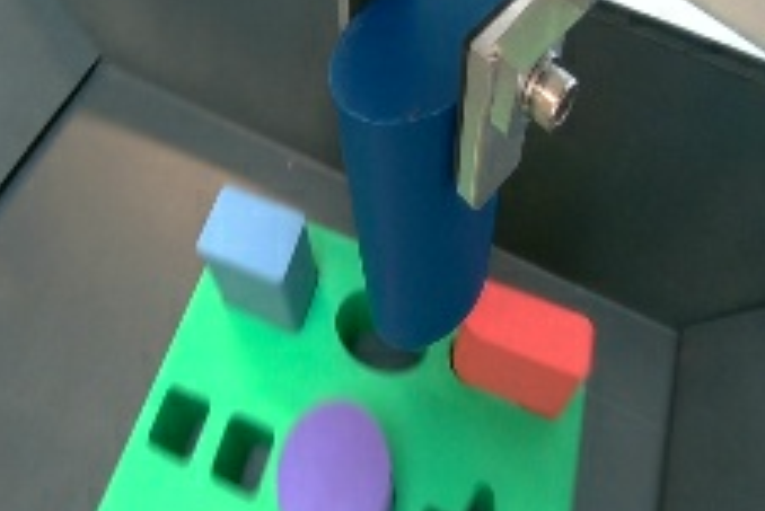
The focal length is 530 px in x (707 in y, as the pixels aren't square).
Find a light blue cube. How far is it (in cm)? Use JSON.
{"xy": [258, 252], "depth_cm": 27.2}
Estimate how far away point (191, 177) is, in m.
0.410
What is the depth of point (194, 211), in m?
0.398
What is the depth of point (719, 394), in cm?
31.8
